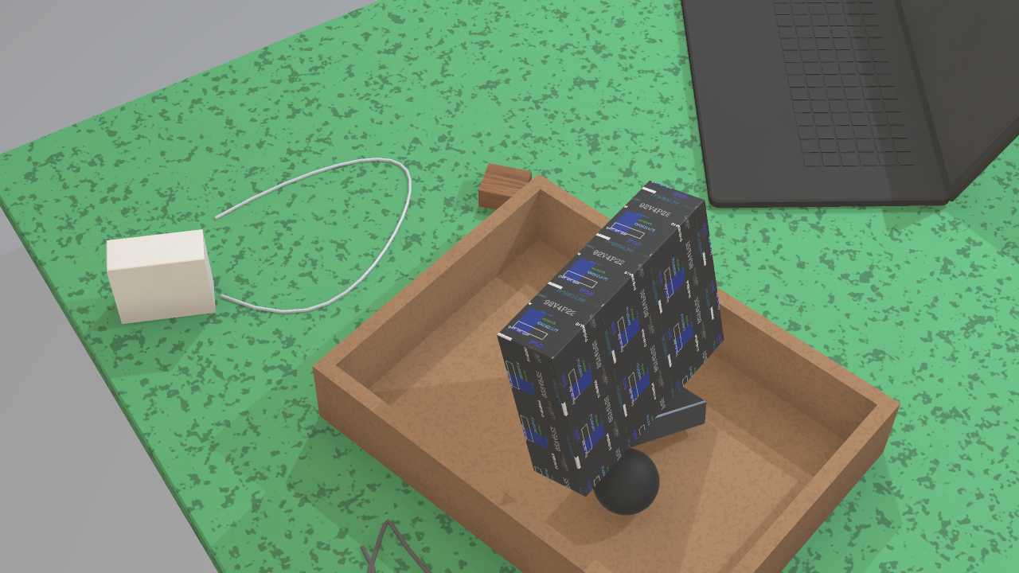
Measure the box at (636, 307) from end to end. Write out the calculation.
Real size ≈ 22.8 cm
Opposite edges: (524, 435), (708, 226)
Size in the image = √((708 - 524)² + (435 - 226)²) = 278 px
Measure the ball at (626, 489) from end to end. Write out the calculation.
Real size ≈ 5.4 cm
Opposite edges: (609, 510), (652, 461)
Size in the image = √((652 - 609)² + (510 - 461)²) = 65 px
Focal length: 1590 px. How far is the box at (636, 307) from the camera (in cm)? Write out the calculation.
Depth = focal length × real size / size in the image = 1590 × 22.8 / 278 = 130.4 cm
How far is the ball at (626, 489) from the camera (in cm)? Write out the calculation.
Depth = focal length × real size / size in the image = 1590 × 5.4 / 65 = 132.1 cm
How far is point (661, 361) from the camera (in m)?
1.325
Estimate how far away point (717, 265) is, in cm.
153.7
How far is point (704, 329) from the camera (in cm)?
136.6
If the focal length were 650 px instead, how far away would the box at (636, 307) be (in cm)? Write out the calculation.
Depth = focal length × real size / size in the image = 650 × 22.8 / 278 = 53.3 cm
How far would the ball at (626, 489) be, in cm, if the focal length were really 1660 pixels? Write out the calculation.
Depth = focal length × real size / size in the image = 1660 × 5.4 / 65 = 137.9 cm
